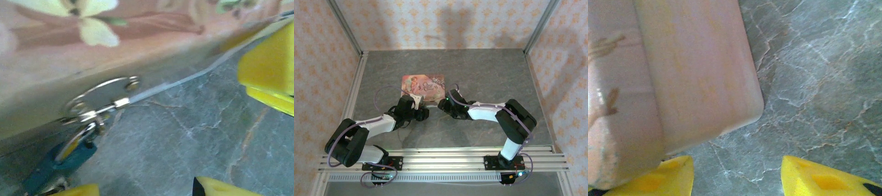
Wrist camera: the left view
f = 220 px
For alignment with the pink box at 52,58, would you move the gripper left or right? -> I'm going with left.
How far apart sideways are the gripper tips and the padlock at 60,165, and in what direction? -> 37 mm left, approximately.
